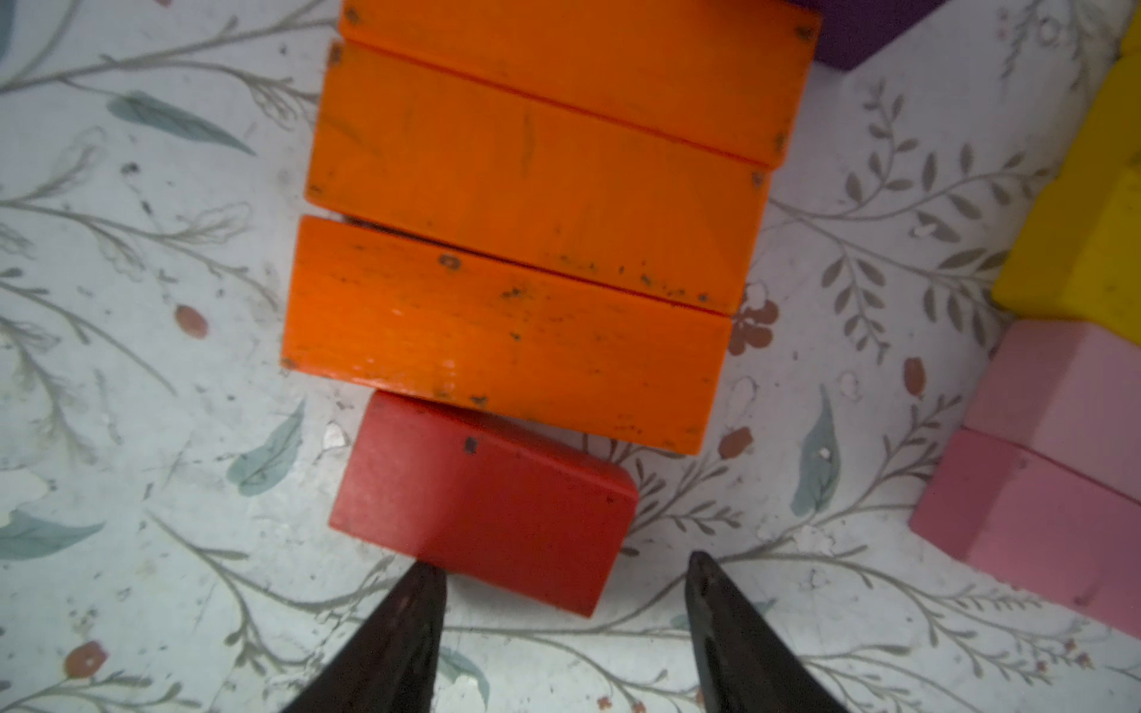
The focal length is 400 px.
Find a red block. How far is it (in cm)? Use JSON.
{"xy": [484, 500], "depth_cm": 8.4}
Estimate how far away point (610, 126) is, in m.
0.078
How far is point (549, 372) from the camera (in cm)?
8.3
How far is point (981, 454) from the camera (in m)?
0.098
